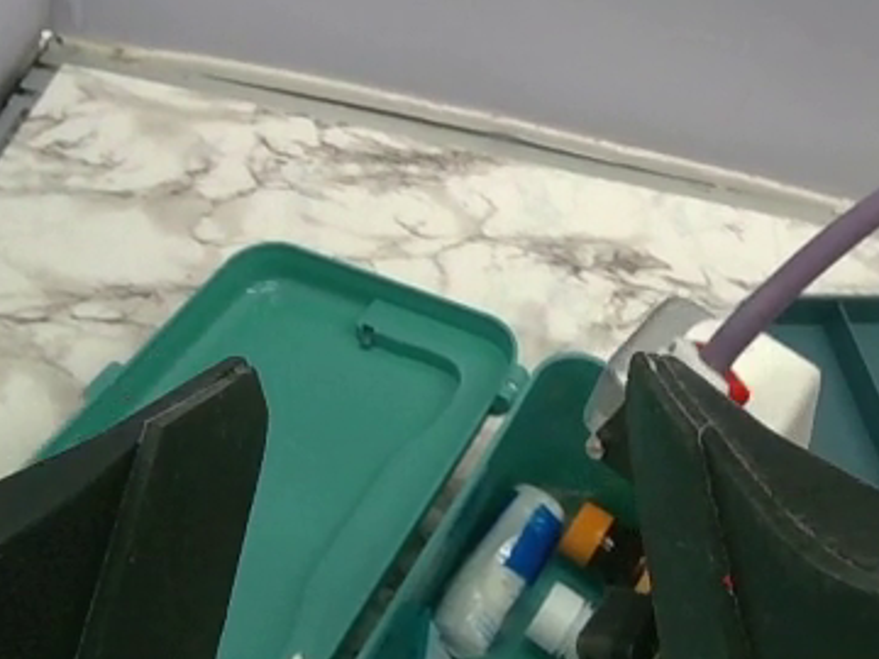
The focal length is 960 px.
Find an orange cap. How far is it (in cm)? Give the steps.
Position in the image: (592, 523)
Edges: (570, 558), (602, 509)
Apparent size = sqrt((602 - 570)**2 + (558 - 509)**2) = 59 px
Actual size ~ 2.8 cm
Depth = focal length * actual size / apparent size = 960 * 2.8 / 59 = 45.6 cm
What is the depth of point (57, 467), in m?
0.097
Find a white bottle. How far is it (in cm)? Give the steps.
Position in the image: (506, 562)
Edges: (448, 645), (550, 496)
Apparent size = sqrt((550 - 448)**2 + (645 - 496)**2) = 181 px
Actual size ~ 8.6 cm
Depth = focal length * actual size / apparent size = 960 * 8.6 / 181 = 45.6 cm
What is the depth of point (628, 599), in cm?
24.9
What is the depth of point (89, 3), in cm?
67.9
